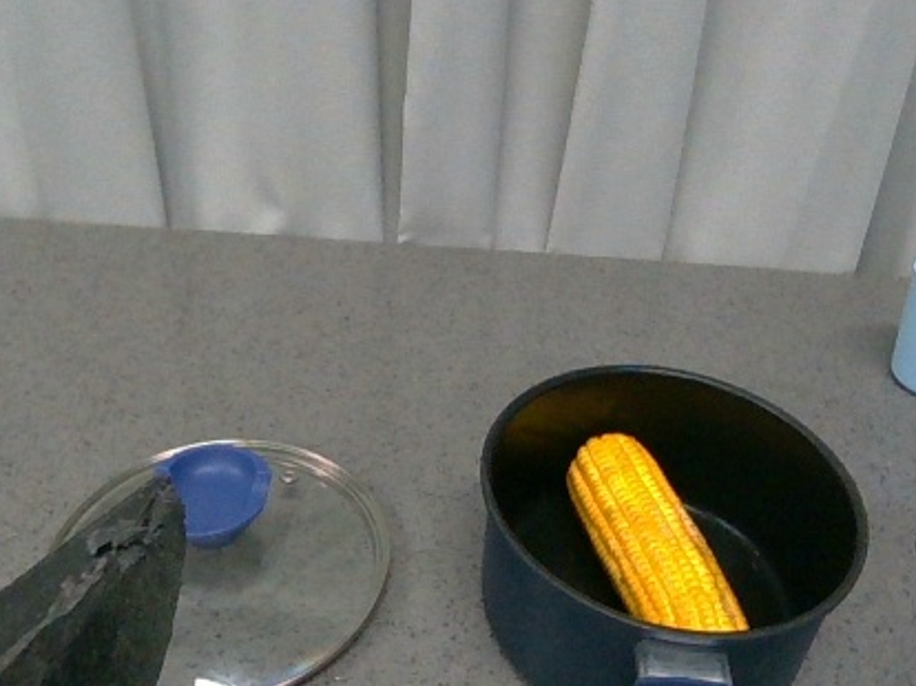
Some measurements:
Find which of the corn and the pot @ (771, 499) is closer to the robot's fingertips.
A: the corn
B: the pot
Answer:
A
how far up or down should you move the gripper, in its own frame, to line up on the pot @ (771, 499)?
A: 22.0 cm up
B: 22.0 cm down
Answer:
B
